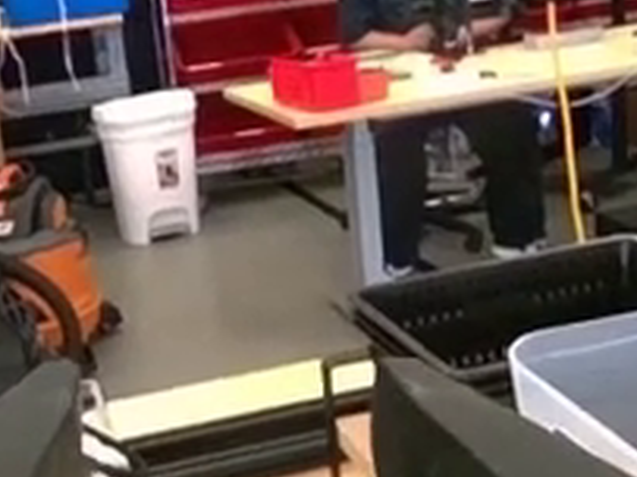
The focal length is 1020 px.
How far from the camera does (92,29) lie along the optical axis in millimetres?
4060

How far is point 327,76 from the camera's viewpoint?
2598mm

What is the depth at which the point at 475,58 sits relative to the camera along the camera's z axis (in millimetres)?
2990

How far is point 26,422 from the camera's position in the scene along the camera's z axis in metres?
0.08

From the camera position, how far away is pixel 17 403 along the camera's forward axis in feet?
0.29

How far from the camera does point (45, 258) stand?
9.709ft

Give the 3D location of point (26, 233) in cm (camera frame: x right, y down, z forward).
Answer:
(-89.8, -1.5, 301.5)

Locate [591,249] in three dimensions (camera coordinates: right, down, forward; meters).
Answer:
(0.134, 0.005, 0.547)

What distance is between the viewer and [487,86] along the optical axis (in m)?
2.60

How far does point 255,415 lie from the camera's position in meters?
0.80

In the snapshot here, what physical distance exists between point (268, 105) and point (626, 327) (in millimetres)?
2352

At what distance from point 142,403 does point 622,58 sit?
2.22 meters

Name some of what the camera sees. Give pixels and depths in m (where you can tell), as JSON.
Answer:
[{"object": "long wooden workbench", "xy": [594, 54], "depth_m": 2.858}, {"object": "white trash bin", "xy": [145, 155], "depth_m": 3.836}, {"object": "person", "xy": [431, 1]}]

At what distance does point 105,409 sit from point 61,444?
748 mm

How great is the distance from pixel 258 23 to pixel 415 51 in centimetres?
122.6
